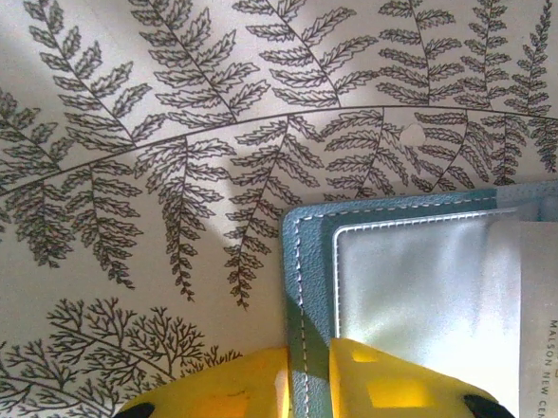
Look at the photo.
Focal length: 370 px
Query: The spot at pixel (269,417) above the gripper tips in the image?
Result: no
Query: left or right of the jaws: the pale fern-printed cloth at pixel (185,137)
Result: left
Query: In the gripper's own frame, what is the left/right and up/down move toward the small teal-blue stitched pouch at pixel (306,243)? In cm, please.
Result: left: 0.1 centimetres, then up: 2.9 centimetres
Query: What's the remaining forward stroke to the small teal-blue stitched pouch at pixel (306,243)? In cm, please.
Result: 0.8 centimetres
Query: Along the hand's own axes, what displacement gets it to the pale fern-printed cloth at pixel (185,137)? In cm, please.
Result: left: 2.6 centimetres, then up: 5.4 centimetres, then forward: 0.9 centimetres
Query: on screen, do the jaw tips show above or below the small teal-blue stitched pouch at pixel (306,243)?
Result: below
